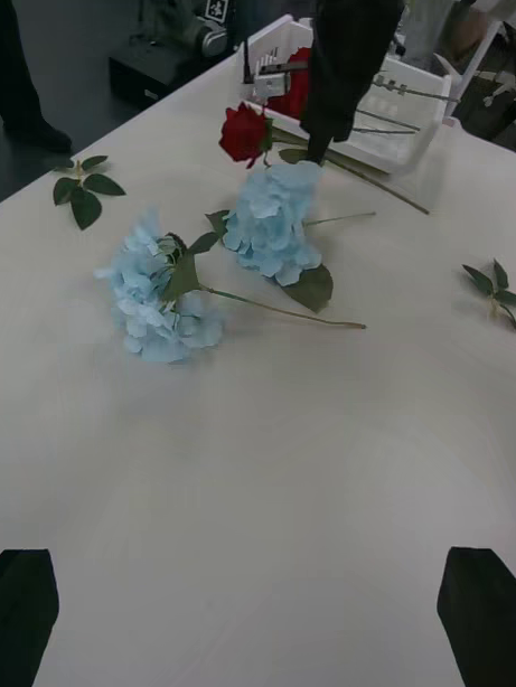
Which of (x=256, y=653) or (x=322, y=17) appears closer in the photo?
(x=256, y=653)

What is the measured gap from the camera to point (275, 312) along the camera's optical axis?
539 millimetres

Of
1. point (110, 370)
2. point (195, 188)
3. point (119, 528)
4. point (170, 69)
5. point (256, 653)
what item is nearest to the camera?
point (256, 653)

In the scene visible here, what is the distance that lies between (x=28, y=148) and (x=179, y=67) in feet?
3.04

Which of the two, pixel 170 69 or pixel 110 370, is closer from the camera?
pixel 110 370

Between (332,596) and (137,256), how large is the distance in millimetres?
352

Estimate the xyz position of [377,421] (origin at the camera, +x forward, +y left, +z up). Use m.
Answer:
(0.475, -0.129, -0.084)

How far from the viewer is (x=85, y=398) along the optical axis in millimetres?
418

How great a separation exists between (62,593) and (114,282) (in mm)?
270

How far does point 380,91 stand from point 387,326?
0.62m

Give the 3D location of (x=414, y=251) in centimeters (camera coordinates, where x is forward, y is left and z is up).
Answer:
(68.2, -24.3, 14.3)

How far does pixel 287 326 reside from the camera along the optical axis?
53.1 cm

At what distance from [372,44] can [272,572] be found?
54.1 cm

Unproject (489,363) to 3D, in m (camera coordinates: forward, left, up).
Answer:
(0.568, -0.299, -0.025)

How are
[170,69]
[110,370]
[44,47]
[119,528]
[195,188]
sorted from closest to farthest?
[119,528] → [110,370] → [195,188] → [170,69] → [44,47]

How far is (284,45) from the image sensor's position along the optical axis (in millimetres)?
902

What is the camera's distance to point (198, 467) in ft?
1.32

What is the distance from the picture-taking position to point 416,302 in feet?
2.00

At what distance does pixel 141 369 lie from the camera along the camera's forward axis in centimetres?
45.1

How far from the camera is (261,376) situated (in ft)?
1.57

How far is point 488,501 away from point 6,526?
0.44 m

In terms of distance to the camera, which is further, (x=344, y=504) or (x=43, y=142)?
(x=43, y=142)

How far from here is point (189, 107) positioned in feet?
2.67
